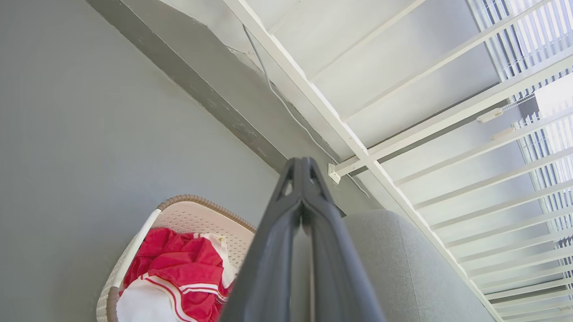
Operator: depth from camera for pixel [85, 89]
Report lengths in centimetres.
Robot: 47.9 cm
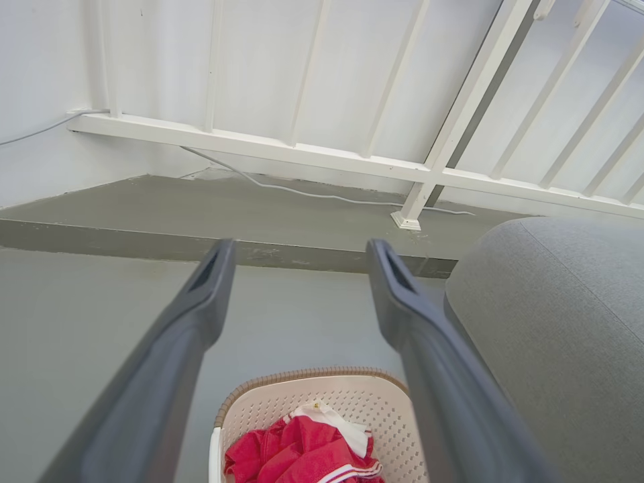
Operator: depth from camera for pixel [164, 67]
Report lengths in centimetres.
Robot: 69.2 cm
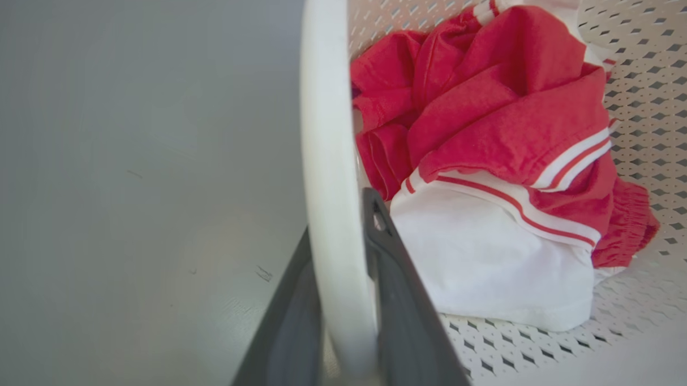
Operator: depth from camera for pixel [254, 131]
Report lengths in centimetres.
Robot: 32.9 cm
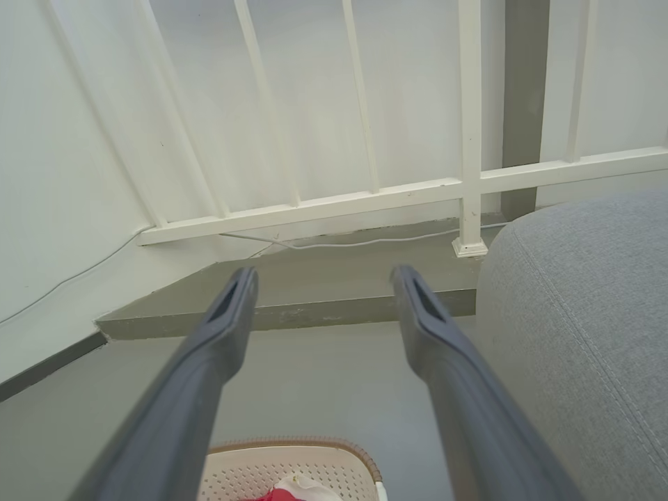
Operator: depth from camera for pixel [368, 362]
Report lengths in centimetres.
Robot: 68.5 cm
